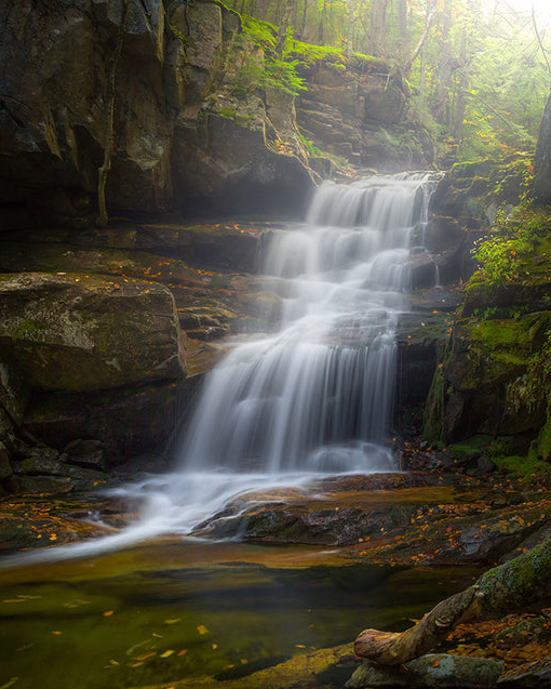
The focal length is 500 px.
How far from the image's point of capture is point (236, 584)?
411 cm

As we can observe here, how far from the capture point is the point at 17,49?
968 cm

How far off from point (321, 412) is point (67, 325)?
4717 mm

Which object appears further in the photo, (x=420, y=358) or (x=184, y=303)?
(x=184, y=303)

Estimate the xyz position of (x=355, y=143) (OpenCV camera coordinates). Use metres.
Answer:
(3.29, -8.26, 20.37)

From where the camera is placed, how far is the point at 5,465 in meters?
7.15

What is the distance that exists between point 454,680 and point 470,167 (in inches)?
518

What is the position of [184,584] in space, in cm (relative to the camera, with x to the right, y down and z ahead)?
(-76, 199, 413)

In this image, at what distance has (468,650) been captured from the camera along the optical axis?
2.67 meters

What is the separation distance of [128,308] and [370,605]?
21.4ft

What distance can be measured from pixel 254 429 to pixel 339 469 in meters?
1.74

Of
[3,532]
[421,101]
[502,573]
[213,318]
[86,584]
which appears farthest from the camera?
[421,101]

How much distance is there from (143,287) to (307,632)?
7.10 metres

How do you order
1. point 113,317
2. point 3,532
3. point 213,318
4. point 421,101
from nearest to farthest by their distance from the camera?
1. point 3,532
2. point 113,317
3. point 213,318
4. point 421,101

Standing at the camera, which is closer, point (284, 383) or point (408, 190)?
point (284, 383)

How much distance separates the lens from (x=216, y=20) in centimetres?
1245

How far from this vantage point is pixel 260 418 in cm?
921

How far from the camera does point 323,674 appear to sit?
2612mm

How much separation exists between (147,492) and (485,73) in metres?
18.0

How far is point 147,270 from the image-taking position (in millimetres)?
12234

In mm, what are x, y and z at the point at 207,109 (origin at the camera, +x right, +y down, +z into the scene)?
(-1743, -6038, 12629)

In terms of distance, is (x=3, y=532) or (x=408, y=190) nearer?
(x=3, y=532)

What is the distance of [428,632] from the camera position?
2248 millimetres
